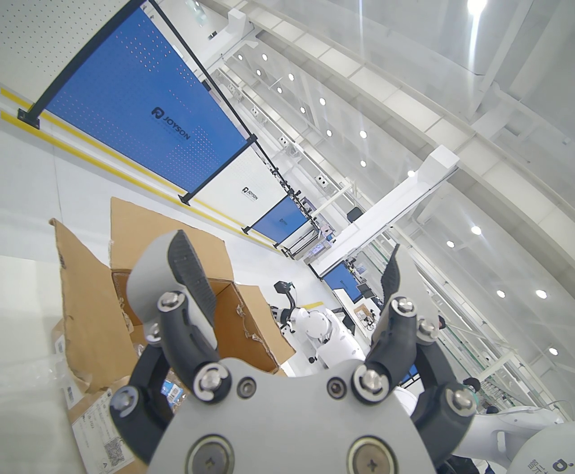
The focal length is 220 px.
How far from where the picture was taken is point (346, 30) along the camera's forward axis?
743.4cm

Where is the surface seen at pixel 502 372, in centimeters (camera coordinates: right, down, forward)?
(800.2, 521.7, 743.9)

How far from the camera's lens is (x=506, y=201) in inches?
225.84

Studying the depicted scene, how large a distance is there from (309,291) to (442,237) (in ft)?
24.239

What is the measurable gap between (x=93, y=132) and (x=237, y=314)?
2.082m

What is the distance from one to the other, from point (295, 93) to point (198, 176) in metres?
10.397

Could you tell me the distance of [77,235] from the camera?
43.13 inches

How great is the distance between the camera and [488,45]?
15.325ft

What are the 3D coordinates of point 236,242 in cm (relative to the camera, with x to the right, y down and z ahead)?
(-87.3, 7.7, 331.9)

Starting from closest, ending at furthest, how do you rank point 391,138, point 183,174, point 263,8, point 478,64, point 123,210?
point 123,210 < point 183,174 < point 478,64 < point 391,138 < point 263,8

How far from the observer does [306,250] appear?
6.343m

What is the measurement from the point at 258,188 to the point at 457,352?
10613 millimetres

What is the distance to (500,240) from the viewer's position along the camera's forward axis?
685.9cm

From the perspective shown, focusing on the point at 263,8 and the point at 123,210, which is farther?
the point at 263,8

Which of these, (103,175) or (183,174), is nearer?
(103,175)

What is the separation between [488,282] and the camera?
26.817 ft

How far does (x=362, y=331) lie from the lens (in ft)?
7.969
